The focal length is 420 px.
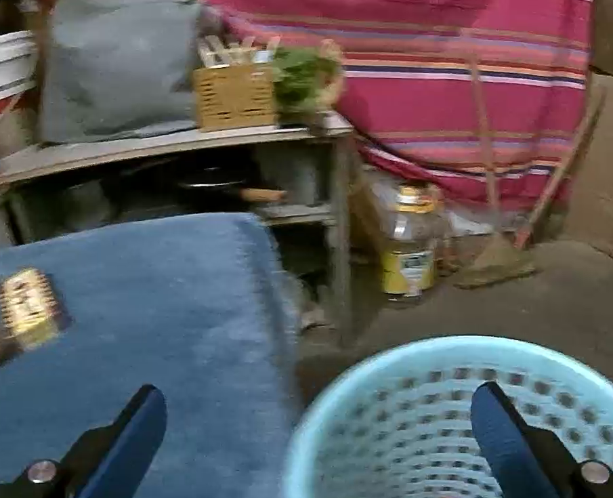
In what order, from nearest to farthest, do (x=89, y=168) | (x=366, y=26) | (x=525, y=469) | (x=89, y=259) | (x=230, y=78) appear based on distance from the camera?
(x=525, y=469) → (x=89, y=259) → (x=230, y=78) → (x=89, y=168) → (x=366, y=26)

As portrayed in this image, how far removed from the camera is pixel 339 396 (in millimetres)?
257

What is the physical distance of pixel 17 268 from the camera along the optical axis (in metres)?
0.434

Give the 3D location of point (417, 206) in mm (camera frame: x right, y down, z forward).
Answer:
(289, -111, 1061)

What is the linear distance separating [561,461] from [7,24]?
1.314 meters

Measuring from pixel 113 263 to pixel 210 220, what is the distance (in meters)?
0.140

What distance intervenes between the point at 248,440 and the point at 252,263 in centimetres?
25.7

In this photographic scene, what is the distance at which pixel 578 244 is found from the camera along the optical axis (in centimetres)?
143.3

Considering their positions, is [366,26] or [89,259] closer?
[89,259]

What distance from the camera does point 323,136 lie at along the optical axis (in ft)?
2.510

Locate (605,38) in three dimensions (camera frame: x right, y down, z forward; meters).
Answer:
(1.088, -0.796, 1.098)

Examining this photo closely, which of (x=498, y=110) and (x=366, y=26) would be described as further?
(x=498, y=110)

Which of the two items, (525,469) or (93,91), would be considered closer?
(525,469)

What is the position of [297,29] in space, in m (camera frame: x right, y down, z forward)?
(-0.029, -0.615, 1.055)

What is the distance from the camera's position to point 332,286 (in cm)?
105.4

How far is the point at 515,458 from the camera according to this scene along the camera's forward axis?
79mm

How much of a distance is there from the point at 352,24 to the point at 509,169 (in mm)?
719

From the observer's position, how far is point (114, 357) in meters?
0.304

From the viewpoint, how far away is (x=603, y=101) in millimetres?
1211

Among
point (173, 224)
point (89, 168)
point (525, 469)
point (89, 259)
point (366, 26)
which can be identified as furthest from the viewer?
point (366, 26)

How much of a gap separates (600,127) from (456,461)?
4.867 ft

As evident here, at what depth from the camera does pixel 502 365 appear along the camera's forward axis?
29.4 cm

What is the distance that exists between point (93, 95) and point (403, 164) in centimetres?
91.9
